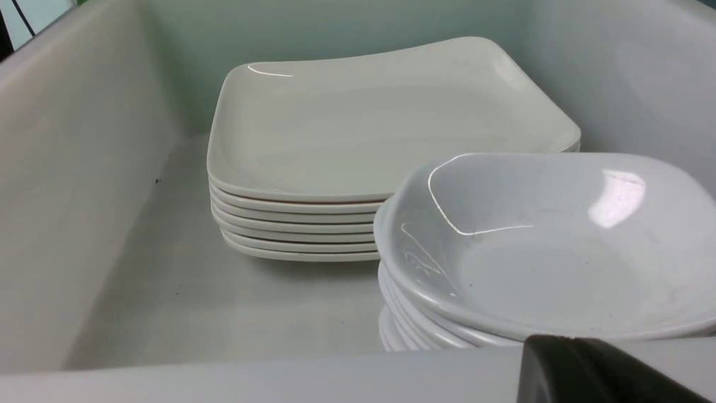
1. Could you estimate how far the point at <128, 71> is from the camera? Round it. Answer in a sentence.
The point at <128, 71> sits 0.49 metres from the camera.
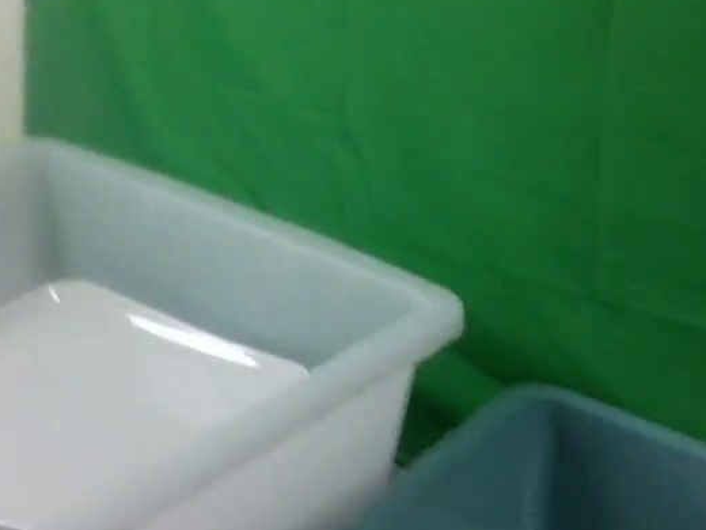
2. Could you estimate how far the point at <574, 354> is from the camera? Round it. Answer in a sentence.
The point at <574, 354> sits 0.76 metres from the camera.
